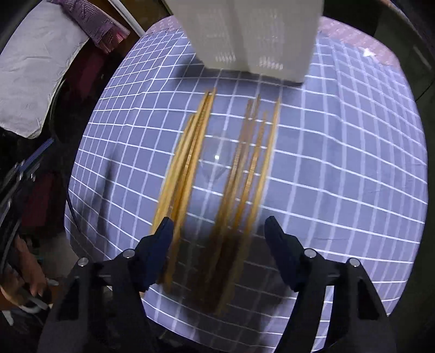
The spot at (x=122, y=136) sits 219 millimetres from the camera.
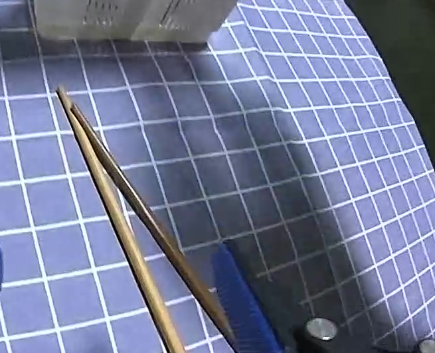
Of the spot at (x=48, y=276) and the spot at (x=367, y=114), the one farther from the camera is the spot at (x=367, y=114).
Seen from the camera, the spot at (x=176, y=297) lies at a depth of 222 millimetres.
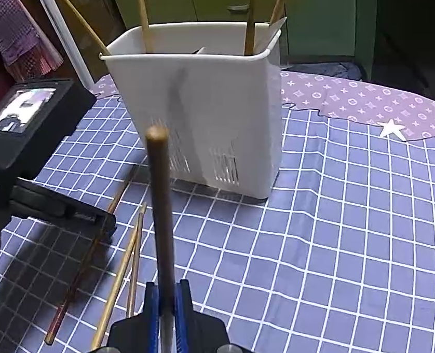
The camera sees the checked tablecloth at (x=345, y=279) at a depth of 251 millimetres.
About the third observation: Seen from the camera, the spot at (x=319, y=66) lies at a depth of 1755 millimetres.
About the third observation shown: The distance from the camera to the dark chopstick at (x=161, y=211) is 89 millimetres.
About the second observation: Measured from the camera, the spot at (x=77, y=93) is 240 millimetres away.
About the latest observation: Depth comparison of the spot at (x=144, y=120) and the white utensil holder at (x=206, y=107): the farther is the spot at (x=144, y=120).
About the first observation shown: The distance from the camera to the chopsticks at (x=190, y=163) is 177 millimetres.
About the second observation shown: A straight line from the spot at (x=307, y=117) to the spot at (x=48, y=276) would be 233 millimetres long.
